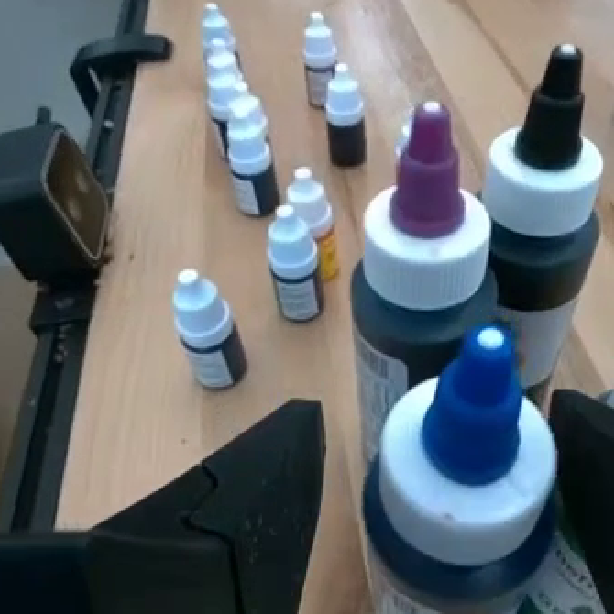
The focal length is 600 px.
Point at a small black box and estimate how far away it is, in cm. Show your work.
Position in the image: (50, 197)
Edges: (2, 134), (87, 278)
Apparent size = sqrt((87 - 2)^2 + (278 - 134)^2) = 167 px
Real size: about 6.3 cm
Distance from the camera = focal length * real size / apparent size = 600 * 6.3 / 167 = 22.6 cm
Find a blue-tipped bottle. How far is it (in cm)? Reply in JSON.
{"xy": [475, 435], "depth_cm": 8.0}
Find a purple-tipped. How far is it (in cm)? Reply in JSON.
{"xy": [424, 253], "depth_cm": 12.0}
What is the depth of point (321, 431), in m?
0.096
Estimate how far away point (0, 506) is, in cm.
18.7
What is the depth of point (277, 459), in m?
0.077
